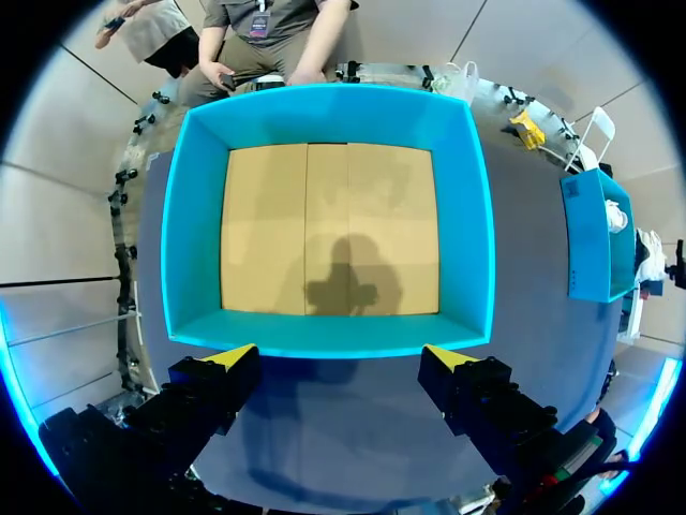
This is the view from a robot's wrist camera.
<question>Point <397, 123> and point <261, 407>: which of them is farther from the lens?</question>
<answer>point <261, 407></answer>
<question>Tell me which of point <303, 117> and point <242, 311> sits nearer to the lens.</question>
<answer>point <303, 117></answer>
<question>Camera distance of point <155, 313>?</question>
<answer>about 13.4 in</answer>
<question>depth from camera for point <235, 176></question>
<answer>about 13.3 in</answer>
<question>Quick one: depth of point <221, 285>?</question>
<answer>about 13.3 in</answer>
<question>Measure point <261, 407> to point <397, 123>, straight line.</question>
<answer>about 20.7 in</answer>
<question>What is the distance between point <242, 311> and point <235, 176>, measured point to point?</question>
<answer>about 8.9 in</answer>
